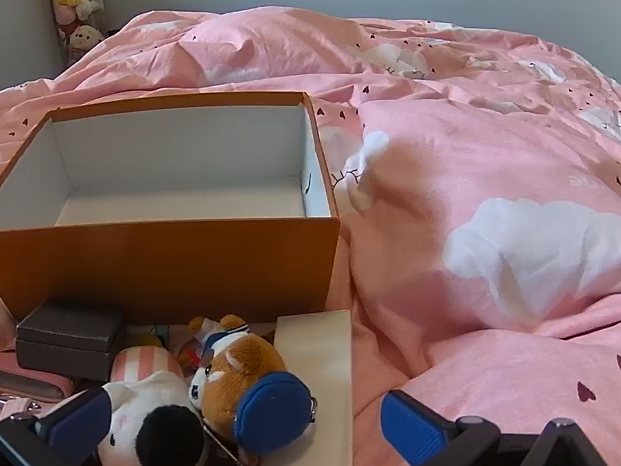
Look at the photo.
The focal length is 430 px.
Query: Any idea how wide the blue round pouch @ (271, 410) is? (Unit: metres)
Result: 0.049
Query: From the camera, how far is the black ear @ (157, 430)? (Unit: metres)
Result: 0.218
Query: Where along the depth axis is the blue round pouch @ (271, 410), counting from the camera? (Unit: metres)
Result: 0.220
